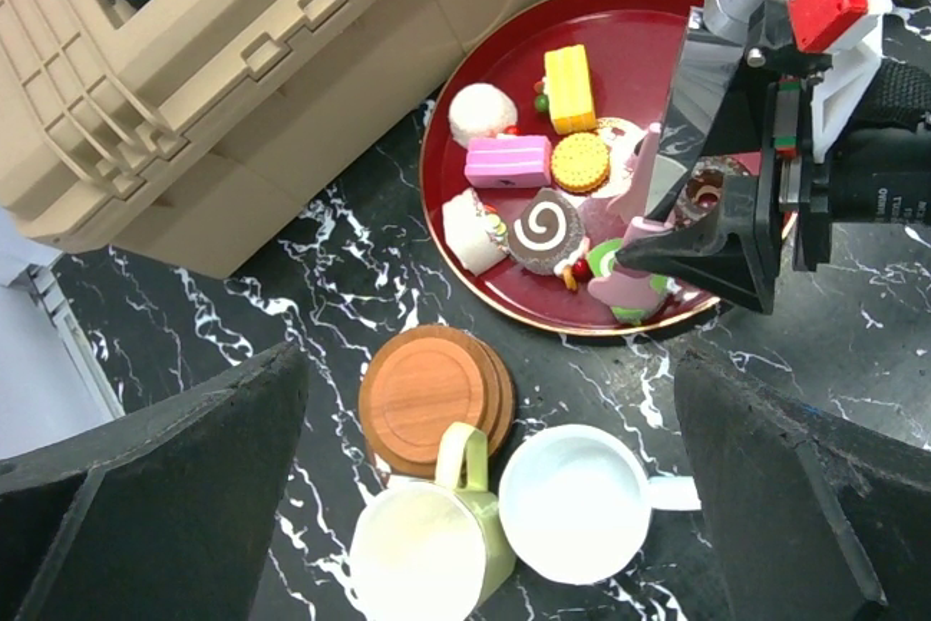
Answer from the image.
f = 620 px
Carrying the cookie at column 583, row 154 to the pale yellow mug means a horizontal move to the left in the frame.
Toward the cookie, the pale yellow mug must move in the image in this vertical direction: up.
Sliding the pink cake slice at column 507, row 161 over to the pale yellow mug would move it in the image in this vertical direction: down.
